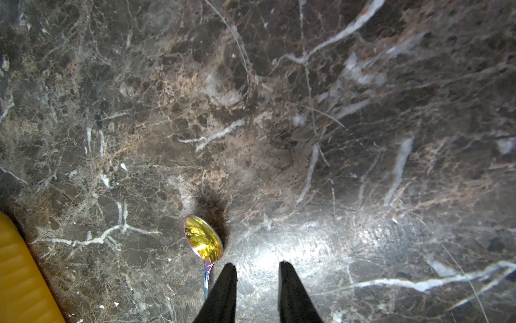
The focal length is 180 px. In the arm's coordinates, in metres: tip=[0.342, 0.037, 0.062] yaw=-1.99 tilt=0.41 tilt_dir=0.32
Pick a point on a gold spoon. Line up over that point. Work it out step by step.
Gold spoon: pixel (203, 239)
Spot straight below the gripper: (275, 223)
Error right in the picture ≈ -0.057 m
Error up in the picture ≈ -0.014 m
Picture right, in the arm's axes = (cos(yaw), sin(yaw)) = (cos(-1.99), sin(-1.99)) = (-0.407, -0.913)
Picture up, in the arm's axes = (-sin(yaw), cos(yaw)) = (0.913, -0.407)
Move = error right * picture right + error up * picture up = -0.057 * (-0.407, -0.913) + (-0.014) * (0.913, -0.407) = (0.010, 0.058) m
New position = tip + move = (0.342, 0.037) + (0.010, 0.058) = (0.352, 0.095) m
Length of the move = sqrt(0.010^2 + 0.058^2) = 0.059 m
Lined up to begin with (within 0.02 m)? 0.059 >= 0.02, so no
